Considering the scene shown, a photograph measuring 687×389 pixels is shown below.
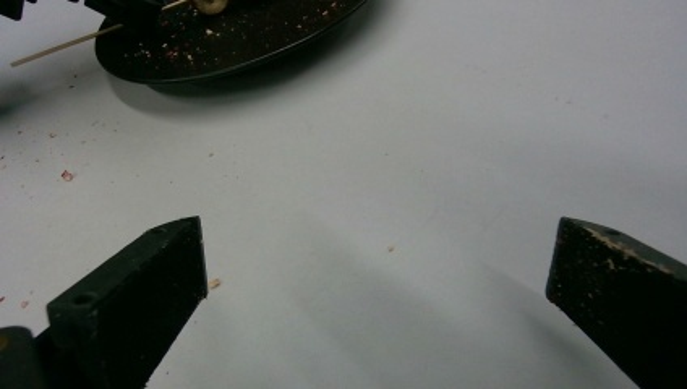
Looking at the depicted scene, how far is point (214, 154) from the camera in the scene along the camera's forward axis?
178 mm

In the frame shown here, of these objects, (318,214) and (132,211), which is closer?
(318,214)

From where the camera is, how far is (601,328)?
0.229 ft

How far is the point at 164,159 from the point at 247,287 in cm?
9.5

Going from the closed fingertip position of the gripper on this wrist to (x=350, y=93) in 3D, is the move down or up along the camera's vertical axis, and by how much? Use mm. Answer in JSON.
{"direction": "up", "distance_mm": 60}

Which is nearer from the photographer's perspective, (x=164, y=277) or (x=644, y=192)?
(x=164, y=277)

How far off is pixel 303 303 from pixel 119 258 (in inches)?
2.69

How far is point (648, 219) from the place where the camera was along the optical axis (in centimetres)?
11.6

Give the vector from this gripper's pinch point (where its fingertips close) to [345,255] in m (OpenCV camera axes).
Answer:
(-0.008, 0.016, 0.018)

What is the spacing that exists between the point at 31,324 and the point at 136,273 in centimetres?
11.9

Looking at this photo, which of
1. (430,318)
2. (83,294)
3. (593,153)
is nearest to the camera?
(83,294)

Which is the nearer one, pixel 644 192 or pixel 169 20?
pixel 644 192

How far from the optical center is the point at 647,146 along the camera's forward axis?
0.13m

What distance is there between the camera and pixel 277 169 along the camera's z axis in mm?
164

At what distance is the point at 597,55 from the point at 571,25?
0.03 meters

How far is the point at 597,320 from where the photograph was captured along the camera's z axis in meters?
0.07

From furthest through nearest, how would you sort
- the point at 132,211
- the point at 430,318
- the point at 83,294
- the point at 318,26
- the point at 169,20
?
the point at 169,20, the point at 318,26, the point at 132,211, the point at 430,318, the point at 83,294

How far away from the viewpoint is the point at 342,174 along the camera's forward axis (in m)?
0.15

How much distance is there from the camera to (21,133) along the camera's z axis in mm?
230

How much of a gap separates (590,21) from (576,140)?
84mm

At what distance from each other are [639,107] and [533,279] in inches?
3.59

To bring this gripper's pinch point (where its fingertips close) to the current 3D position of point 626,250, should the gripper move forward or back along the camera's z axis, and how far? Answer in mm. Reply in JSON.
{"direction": "back", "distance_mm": 48}

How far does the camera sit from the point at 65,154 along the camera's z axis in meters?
0.21

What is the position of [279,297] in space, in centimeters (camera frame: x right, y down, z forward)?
(-2.3, 3.7, 12.6)

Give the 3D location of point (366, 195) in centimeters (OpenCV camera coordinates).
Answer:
(1.0, 0.0, 14.5)

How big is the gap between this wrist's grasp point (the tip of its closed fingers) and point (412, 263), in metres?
0.03

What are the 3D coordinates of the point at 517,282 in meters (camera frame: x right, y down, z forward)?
(0.056, 0.028, 0.112)
